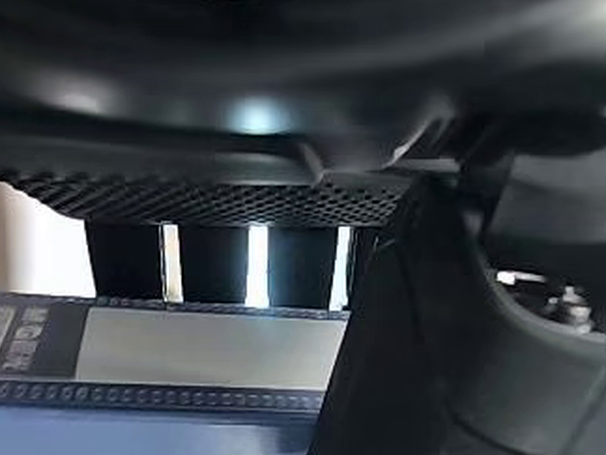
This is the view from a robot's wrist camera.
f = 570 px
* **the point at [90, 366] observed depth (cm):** 9.3
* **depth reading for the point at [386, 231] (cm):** 7.4
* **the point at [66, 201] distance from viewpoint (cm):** 8.7
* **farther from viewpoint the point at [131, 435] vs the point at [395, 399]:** point at [131, 435]
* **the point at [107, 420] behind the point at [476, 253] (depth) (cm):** 2.8
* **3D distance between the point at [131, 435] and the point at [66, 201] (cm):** 3.8
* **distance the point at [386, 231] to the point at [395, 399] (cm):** 2.2
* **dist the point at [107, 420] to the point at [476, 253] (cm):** 6.3
